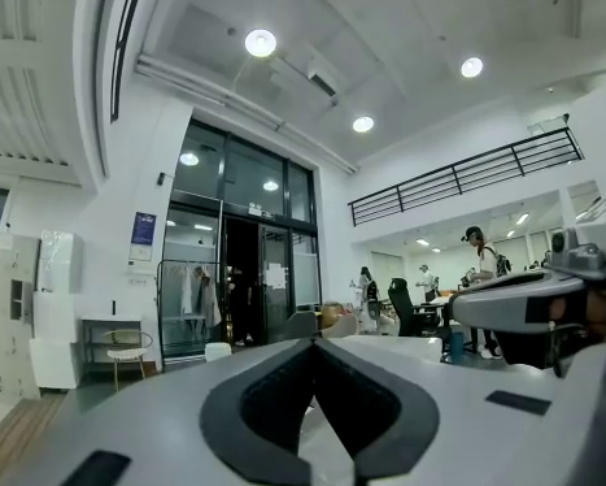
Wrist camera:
pixel (135,319)-pixel (453,218) closer to camera - pixel (135,319)
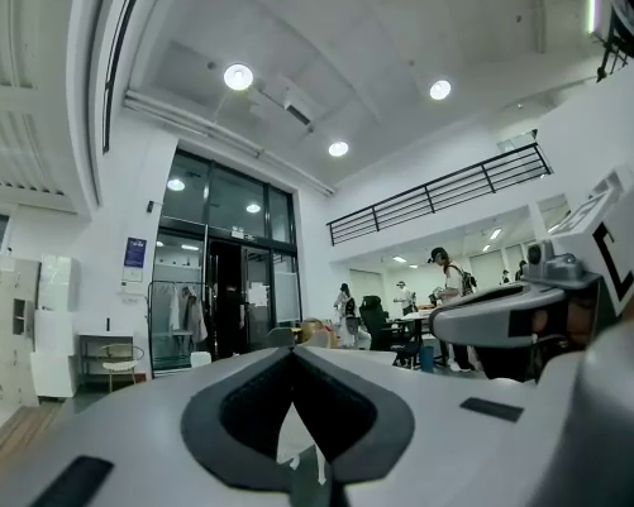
pixel (275,91)-pixel (123,171) closer to camera - pixel (123,171)
